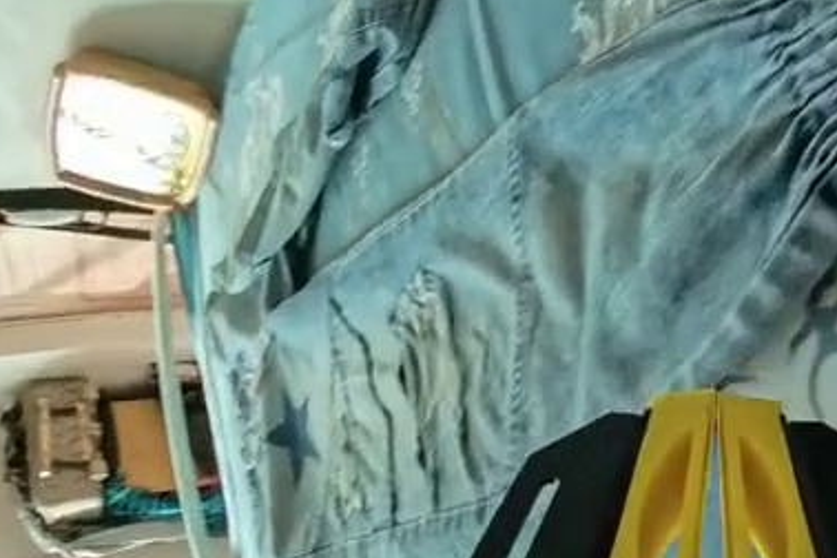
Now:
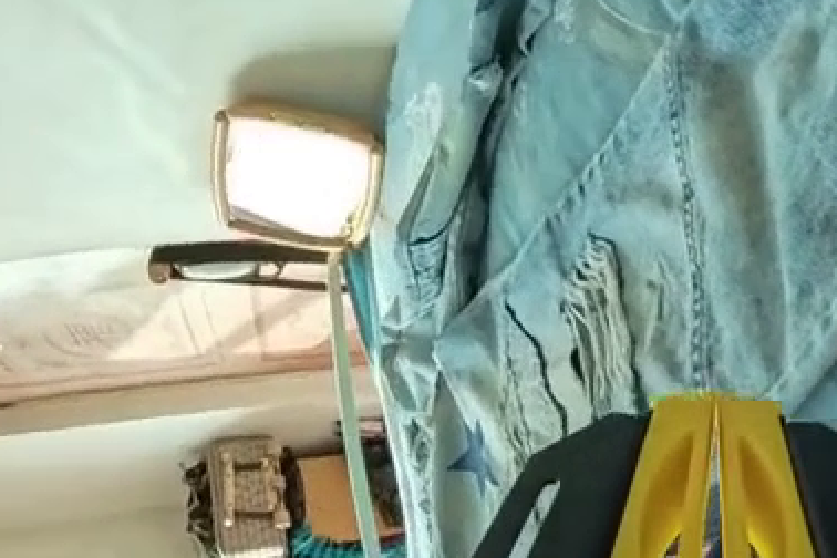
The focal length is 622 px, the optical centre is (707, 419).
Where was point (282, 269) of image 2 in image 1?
[107, 217]
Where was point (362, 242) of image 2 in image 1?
[190, 202]
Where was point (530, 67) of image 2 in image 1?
[374, 123]
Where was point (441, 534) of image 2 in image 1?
[272, 546]
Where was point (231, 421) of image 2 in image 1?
[47, 363]
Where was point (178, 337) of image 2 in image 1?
out of view
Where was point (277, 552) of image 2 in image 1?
[93, 503]
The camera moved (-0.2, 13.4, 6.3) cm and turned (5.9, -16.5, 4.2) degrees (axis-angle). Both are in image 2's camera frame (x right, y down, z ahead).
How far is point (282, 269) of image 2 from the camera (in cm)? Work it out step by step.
Same point in image 1: (107, 217)
Lens distortion: too large to triangulate
Depth ≈ 140.5 cm
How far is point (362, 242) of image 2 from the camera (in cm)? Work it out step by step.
Same point in image 1: (190, 202)
Lens distortion: too large to triangulate
Depth ≈ 129.1 cm
